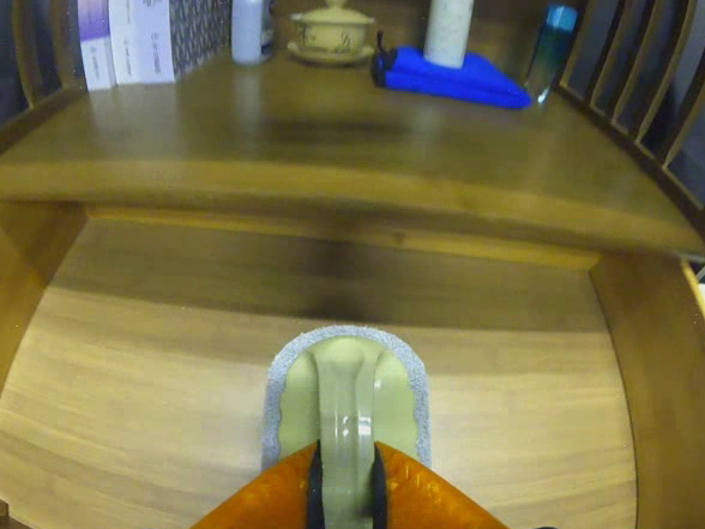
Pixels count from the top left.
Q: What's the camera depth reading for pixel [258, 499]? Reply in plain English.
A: Its depth is about 9.0 cm.
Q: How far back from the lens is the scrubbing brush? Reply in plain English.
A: Approximately 13.5 cm.
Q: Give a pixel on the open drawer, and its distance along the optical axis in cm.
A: [120, 374], 22.8 cm
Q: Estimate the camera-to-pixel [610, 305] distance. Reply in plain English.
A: 29.7 cm.
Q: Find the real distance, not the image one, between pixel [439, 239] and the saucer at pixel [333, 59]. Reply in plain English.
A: About 22.2 cm.
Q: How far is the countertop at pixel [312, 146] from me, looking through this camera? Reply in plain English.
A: Somewhere near 22.3 cm.
